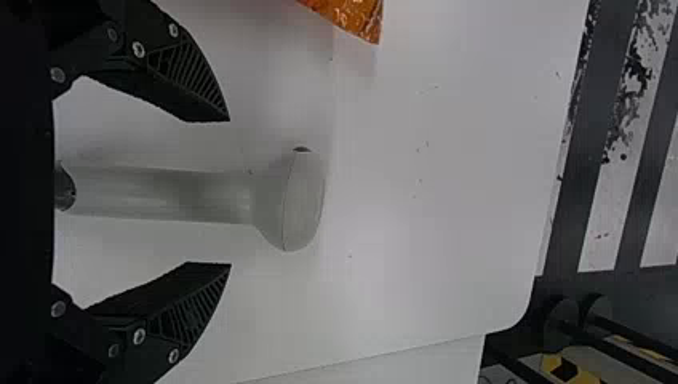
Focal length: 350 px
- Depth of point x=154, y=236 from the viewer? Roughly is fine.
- 240 mm
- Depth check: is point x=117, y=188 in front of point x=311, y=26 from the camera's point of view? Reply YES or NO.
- YES
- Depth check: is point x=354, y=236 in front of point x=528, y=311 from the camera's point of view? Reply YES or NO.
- YES
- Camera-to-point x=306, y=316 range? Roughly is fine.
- 305 mm
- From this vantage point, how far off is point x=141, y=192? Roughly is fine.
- 201 mm
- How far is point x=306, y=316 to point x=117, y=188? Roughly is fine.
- 182 mm
